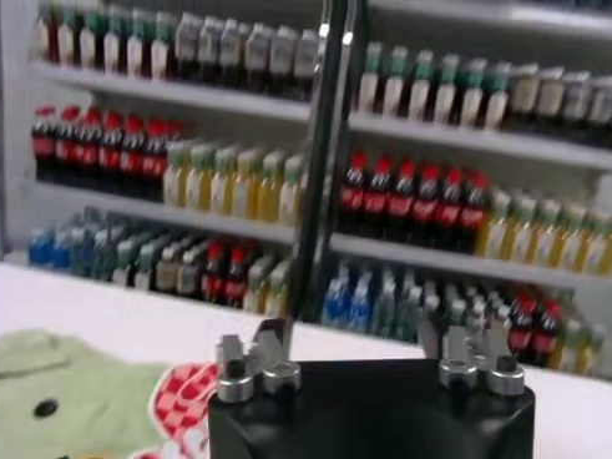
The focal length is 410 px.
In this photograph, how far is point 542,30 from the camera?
1.096 metres

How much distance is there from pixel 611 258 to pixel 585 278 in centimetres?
10.2

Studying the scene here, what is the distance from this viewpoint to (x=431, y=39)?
1.322 m

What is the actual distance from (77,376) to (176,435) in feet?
0.389

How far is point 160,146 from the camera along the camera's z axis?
4.319 ft

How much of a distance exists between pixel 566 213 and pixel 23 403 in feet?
4.111

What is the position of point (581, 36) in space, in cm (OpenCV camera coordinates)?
(77.5, -54.2, 108.8)

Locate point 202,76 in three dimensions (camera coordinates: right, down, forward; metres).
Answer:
(-0.306, -0.457, 1.280)

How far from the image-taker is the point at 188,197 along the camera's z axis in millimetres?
1316

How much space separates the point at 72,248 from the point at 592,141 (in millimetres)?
1628

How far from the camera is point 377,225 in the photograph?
1236 mm

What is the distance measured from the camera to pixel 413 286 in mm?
1271

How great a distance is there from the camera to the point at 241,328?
0.482m

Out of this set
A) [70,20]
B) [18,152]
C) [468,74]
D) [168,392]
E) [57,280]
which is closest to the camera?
[168,392]

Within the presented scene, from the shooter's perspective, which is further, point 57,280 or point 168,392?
point 57,280

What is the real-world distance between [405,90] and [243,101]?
0.472 metres

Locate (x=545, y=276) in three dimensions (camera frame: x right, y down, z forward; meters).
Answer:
(0.687, 0.134, 1.118)

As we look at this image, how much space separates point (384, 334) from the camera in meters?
1.245

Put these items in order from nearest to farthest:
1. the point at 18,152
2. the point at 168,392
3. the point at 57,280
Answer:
the point at 168,392 → the point at 57,280 → the point at 18,152

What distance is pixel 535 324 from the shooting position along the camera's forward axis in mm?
1157

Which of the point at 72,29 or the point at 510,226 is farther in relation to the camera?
the point at 72,29

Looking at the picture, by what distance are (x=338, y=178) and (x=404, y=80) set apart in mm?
344

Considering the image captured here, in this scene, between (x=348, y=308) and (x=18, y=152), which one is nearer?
(x=348, y=308)
